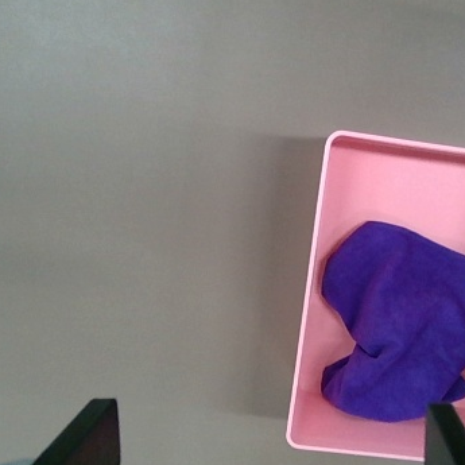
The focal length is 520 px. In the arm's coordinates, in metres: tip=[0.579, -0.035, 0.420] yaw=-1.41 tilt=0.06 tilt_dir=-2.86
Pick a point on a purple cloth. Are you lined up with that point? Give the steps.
Purple cloth: pixel (406, 294)
Going straight down, the gripper lands at: (295, 211)
Offset right in the image ≈ 0.120 m
Offset up in the image ≈ -0.090 m
Image right, in the arm's axes = (cos(yaw), sin(yaw)) = (cos(-1.41), sin(-1.41)) = (0.160, -0.987)
Image up, in the arm's axes = (-sin(yaw), cos(yaw)) = (0.987, 0.160)
Move = offset right × image right + offset up × image up = 0.120 × (0.160, -0.987) + (-0.090) × (0.987, 0.160) = (-0.070, -0.133) m
Target = tip + move = (0.579, -0.035) + (-0.070, -0.133) = (0.509, -0.168) m
Length of the move = √((-0.070)² + (-0.133)²) = 0.150 m
Lined up (within 0.02 m)? 0.150 ≥ 0.02, so no
